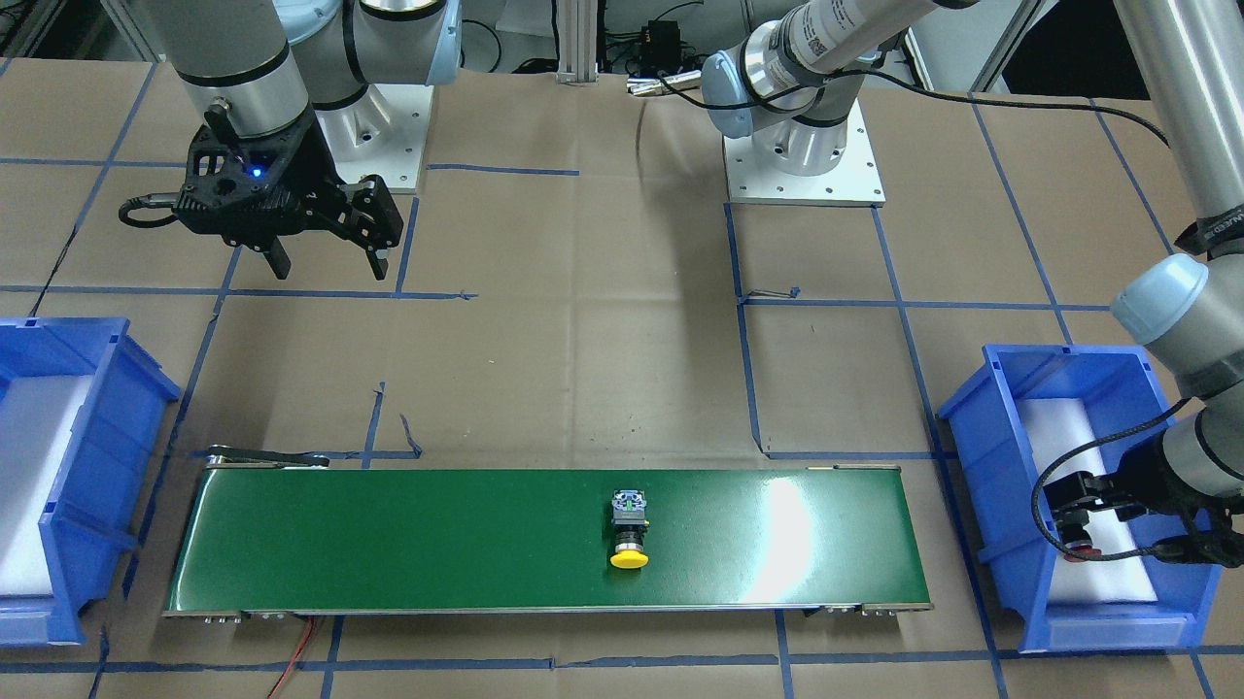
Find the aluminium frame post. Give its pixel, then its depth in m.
(577, 19), 1.088 m
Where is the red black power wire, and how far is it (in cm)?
(302, 647), 72.7 cm
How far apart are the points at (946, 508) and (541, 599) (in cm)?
50.8
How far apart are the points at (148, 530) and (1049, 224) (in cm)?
134.0
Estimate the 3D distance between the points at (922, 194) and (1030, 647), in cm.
69.4
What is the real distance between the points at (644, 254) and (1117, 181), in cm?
82.8
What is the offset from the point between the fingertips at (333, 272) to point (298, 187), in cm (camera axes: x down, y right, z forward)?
-5.0, 2.4, -11.9
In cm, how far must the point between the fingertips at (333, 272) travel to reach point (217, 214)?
17.7
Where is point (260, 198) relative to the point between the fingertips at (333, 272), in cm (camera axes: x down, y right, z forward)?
-2.9, 2.5, -17.5
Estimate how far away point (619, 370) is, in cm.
91.8
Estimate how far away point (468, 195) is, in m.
1.05
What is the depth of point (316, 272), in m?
0.98
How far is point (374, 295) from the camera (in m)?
0.96
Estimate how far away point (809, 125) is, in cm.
103.3
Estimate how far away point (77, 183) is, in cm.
103.8
